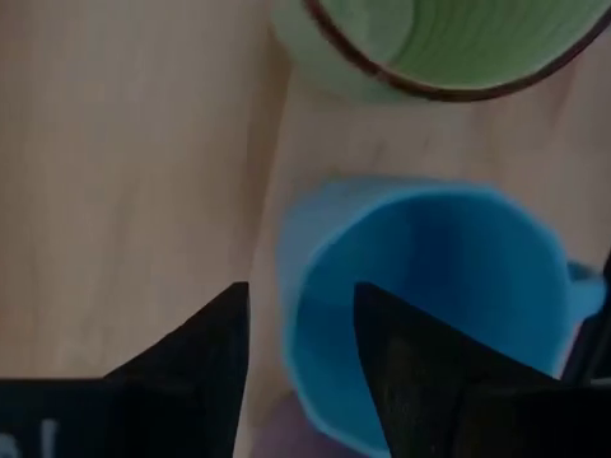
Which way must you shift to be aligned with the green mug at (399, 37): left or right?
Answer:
right
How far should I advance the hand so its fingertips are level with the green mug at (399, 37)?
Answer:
approx. 10.3 cm
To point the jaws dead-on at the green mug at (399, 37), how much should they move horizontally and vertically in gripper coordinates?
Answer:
right: 4.6 cm / up: 7.5 cm
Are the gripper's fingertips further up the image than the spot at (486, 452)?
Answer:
yes
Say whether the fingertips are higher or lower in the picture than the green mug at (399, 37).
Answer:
lower
